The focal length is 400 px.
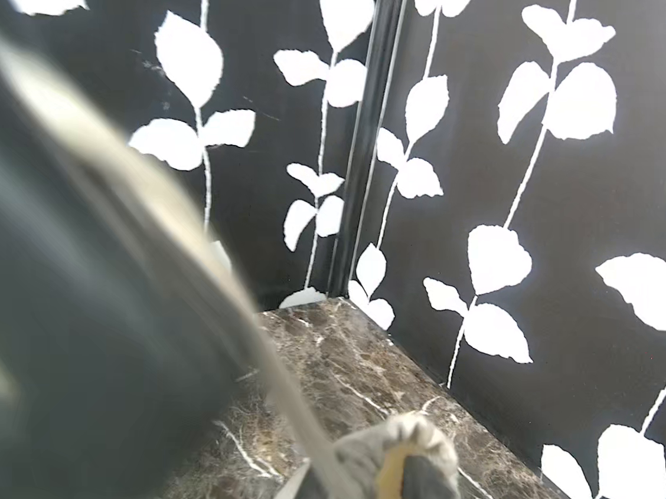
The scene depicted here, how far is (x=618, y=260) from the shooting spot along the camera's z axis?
41.7 cm

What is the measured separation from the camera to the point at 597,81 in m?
0.42

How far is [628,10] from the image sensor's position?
38.8 cm

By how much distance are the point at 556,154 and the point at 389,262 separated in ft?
1.09

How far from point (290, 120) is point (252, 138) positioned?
7.1 cm

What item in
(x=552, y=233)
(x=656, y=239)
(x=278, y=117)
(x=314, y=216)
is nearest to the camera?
(x=656, y=239)

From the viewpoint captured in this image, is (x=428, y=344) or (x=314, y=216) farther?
(x=314, y=216)

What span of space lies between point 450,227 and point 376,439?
54.0 centimetres

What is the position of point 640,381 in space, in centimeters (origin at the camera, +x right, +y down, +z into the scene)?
(33.8, 13.5, 40.8)

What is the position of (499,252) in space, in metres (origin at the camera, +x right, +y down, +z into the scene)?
(0.234, 0.004, 0.536)

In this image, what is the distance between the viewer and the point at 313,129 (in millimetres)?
678

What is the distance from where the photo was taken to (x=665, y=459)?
39.4 centimetres

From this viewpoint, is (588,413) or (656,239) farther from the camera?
(588,413)

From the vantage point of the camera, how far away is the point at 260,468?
1.410 ft

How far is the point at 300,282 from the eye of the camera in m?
0.79

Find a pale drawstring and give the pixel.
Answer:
(184, 210)

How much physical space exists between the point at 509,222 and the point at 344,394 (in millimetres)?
314

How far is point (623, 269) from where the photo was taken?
41.2cm
